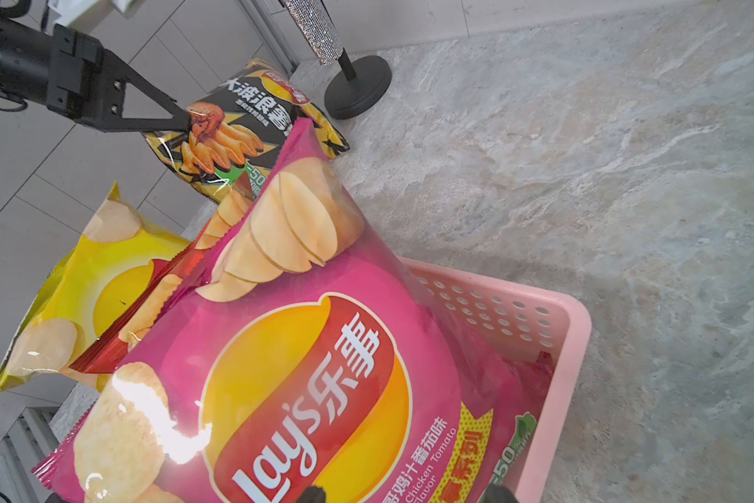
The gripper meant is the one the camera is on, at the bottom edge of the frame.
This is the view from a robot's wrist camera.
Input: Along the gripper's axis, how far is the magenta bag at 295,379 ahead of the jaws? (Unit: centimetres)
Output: 6.3 cm.
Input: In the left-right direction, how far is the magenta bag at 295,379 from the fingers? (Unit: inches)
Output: 1.9 in to the left.
